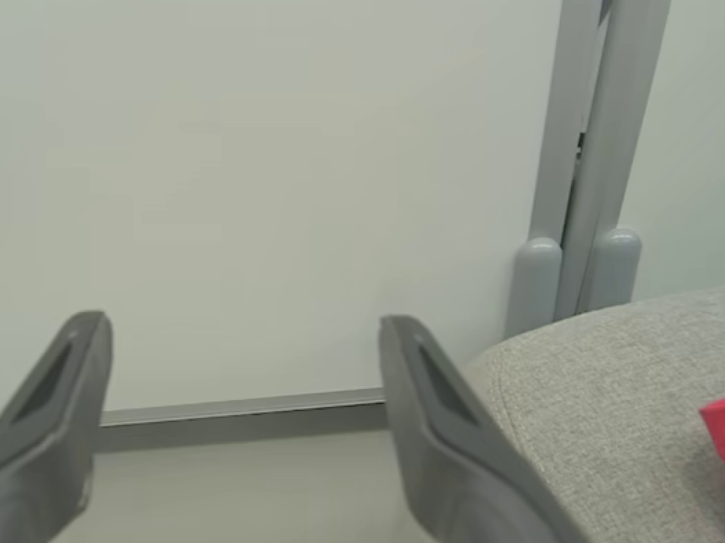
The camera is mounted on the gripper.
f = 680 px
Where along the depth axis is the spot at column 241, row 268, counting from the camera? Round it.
Approximately 0.58 m
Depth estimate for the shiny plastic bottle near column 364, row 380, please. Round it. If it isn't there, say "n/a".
n/a
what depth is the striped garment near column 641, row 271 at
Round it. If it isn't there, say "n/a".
n/a
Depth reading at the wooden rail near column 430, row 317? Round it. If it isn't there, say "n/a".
n/a
